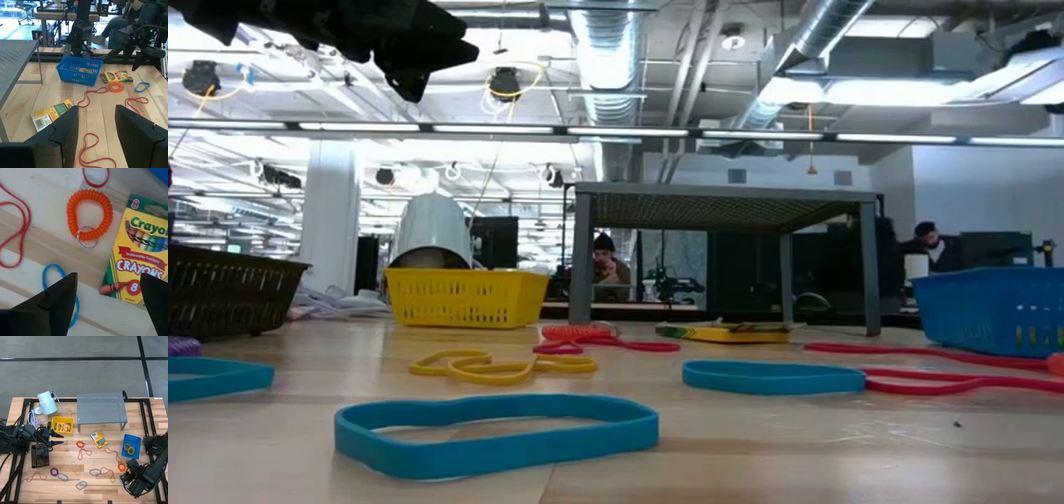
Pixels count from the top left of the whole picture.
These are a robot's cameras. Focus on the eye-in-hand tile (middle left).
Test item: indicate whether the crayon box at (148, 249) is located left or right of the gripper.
right
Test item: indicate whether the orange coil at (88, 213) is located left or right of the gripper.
left
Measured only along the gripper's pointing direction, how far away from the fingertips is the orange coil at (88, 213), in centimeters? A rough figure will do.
Estimated 7 cm.
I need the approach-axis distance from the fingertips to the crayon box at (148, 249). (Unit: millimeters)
Roughly 57 mm.
